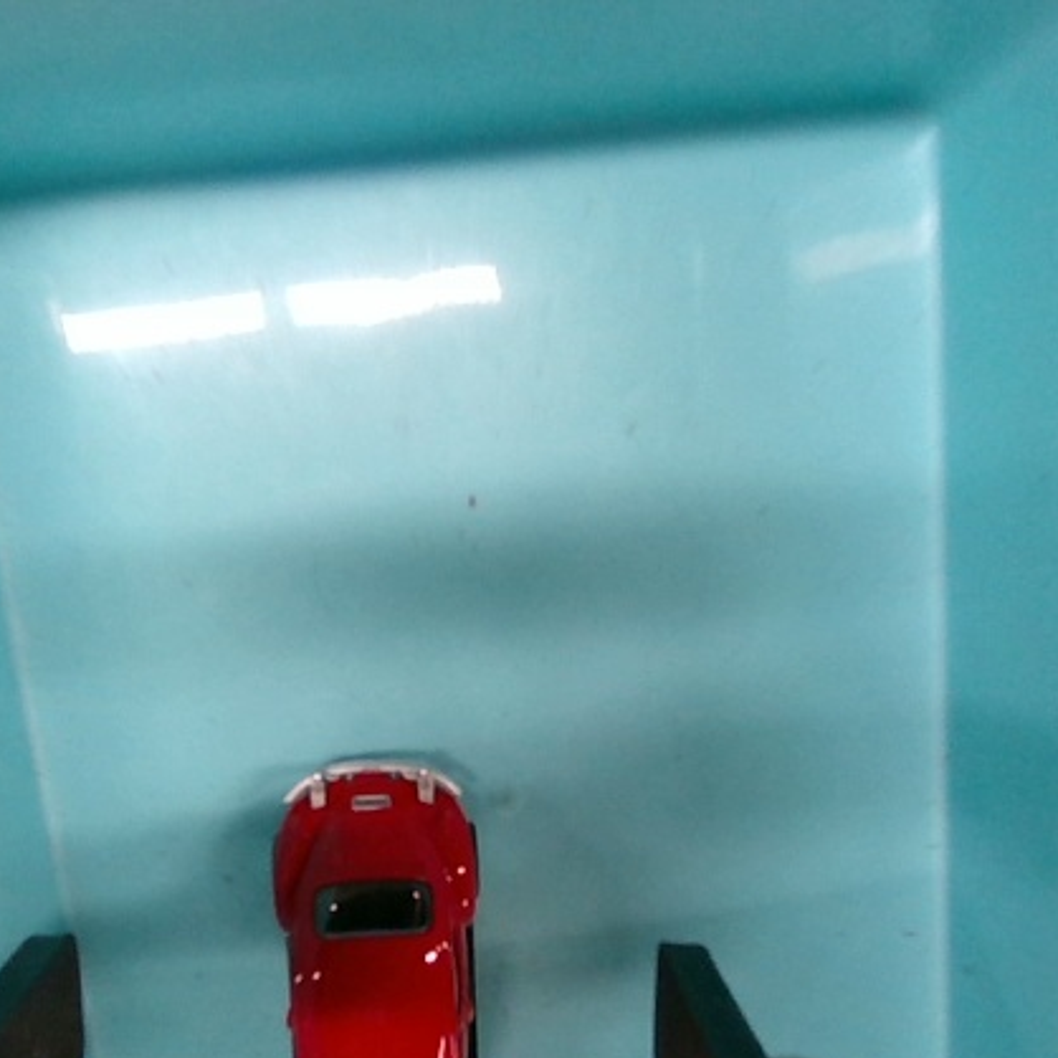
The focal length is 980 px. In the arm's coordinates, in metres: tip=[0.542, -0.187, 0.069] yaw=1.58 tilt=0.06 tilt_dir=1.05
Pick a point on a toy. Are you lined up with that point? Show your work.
Toy: pixel (375, 861)
Where the gripper would land: (377, 922)
Offset right in the picture ≈ 0.000 m
Offset up in the picture ≈ 0.009 m
Picture right, in the arm's axes = (cos(yaw), sin(yaw)) = (cos(1.58), sin(1.58)) = (-0.009, 1.000)
Picture up, in the arm's axes = (-sin(yaw), cos(yaw)) = (-1.000, -0.009)
Move = offset right × picture right + offset up × picture up = 0.000 × (-0.009, 1.000) + 0.009 × (-1.000, -0.009) = (-0.009, 0.000) m
Goal = tip + move = (0.542, -0.187) + (-0.009, 0.000) = (0.533, -0.187) m
Distance to move = √((-0.009)² + 0.000²) = 0.009 m
Lined up (within 0.02 m)? 0.009 < 0.02, so yes
